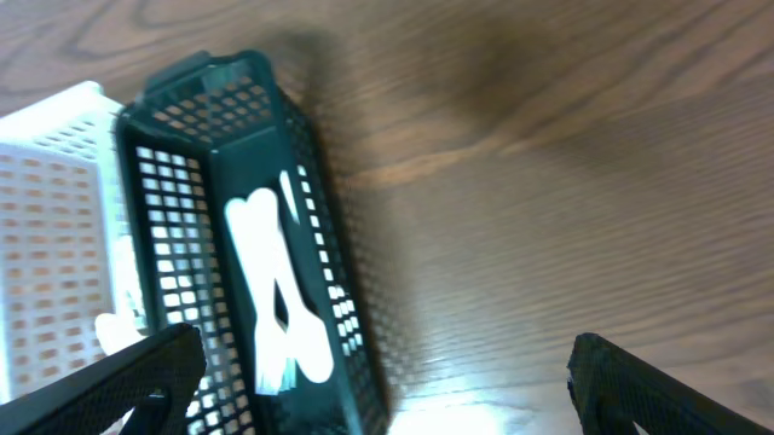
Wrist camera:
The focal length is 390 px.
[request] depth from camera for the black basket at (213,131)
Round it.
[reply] 0.32 m or so.
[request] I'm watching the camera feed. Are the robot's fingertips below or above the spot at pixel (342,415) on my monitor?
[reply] The robot's fingertips appear above the spot at pixel (342,415) in the image.
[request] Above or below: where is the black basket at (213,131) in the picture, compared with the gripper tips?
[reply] The black basket at (213,131) appears above the gripper tips in the picture.
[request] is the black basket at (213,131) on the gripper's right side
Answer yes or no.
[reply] No.
